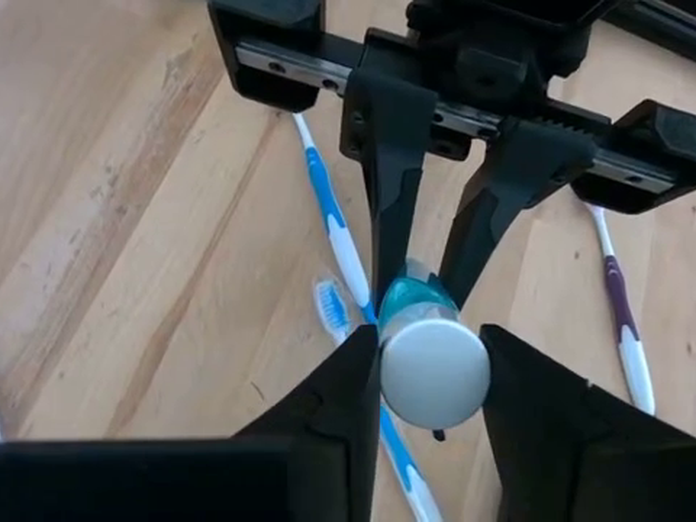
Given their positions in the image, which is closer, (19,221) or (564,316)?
(19,221)

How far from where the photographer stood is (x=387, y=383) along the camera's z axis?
0.089m

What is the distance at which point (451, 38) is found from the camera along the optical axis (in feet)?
0.499

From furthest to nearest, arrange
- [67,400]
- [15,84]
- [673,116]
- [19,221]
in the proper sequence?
[15,84] → [19,221] → [67,400] → [673,116]

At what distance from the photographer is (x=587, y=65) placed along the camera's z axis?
0.369 m

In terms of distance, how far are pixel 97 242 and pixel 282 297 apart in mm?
109

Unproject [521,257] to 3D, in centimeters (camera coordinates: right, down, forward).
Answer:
(11.8, -0.2, 31.1)

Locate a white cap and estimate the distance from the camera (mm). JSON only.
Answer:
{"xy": [434, 369], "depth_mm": 89}

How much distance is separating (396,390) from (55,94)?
0.312 meters

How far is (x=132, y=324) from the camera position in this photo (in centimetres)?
26.8

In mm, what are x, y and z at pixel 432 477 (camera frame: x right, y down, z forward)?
(49, 124, 263)

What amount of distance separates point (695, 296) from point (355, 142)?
0.963 ft

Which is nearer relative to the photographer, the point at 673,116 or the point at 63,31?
the point at 673,116

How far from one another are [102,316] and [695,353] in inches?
14.98

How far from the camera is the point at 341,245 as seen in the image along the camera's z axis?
0.288 m

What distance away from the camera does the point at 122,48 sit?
0.317 meters

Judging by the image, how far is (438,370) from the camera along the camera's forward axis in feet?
0.292

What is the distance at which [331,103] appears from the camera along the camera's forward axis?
32.6 centimetres
